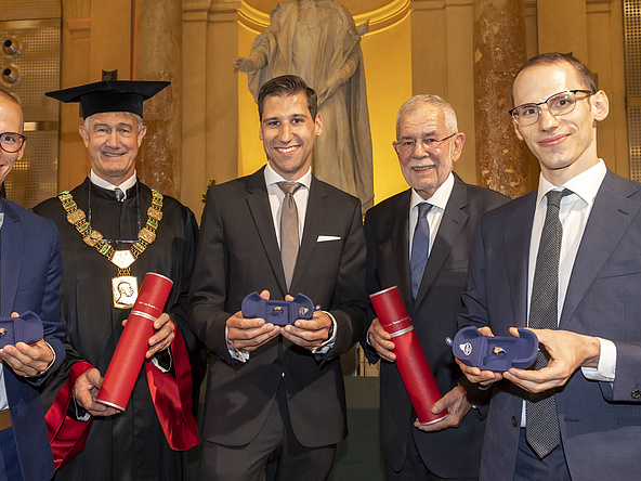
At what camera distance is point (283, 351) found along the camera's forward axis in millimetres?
2332

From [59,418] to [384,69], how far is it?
7911 millimetres

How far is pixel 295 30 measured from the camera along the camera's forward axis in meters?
6.29

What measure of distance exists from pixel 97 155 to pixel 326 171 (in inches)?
132

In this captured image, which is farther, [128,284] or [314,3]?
[314,3]

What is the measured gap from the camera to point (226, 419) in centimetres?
222

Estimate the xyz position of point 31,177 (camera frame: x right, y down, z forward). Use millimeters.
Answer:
(-4296, -945, 9019)

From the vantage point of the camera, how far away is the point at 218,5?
358 inches

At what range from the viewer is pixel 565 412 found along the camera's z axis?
1.72 m

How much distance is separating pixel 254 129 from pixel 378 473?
689 cm

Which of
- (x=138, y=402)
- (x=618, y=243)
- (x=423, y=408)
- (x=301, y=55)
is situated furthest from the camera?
(x=301, y=55)

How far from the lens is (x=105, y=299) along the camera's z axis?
2.75m

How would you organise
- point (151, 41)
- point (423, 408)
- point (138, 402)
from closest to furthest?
point (423, 408)
point (138, 402)
point (151, 41)

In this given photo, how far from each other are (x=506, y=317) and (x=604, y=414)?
0.37 metres

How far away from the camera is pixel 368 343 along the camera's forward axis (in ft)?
8.69

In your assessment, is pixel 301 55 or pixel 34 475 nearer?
pixel 34 475

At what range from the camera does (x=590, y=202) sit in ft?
6.10

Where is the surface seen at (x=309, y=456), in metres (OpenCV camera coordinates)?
(-0.04, 0.78, 2.25)

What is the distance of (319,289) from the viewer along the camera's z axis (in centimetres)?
240

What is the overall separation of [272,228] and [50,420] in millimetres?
1184

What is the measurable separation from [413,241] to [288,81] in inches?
32.5

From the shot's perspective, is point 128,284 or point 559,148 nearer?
point 559,148

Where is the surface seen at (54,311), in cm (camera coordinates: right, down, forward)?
(-97, 26, 221)
